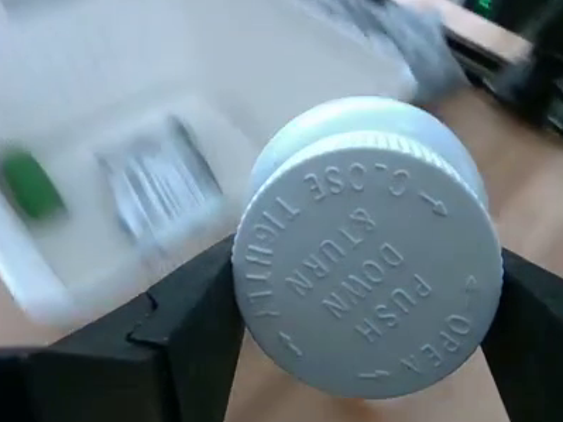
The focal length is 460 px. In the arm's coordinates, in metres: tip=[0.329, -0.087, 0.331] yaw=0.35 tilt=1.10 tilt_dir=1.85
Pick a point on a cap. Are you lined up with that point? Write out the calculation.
Cap: at (370, 263)
Spot straight below the gripper: (363, 261)
Offset right in the image ≈ -0.004 m
Offset up in the image ≈ -0.014 m
Image right, in the arm's axes = (cos(yaw), sin(yaw)) = (cos(0.35), sin(0.35)) = (0.939, 0.343)
Image up, in the arm's axes = (-sin(yaw), cos(yaw)) = (-0.343, 0.939)
Move = offset right × image right + offset up × image up = -0.004 × (0.939, 0.343) + (-0.014) × (-0.343, 0.939) = (0.001, -0.015) m
Target = tip + move = (0.329, -0.087) + (0.001, -0.015) = (0.330, -0.102) m
Distance to move = √(0.001² + (-0.015)²) = 0.015 m
Lined up (within 0.02 m)? 0.015 < 0.02, so yes
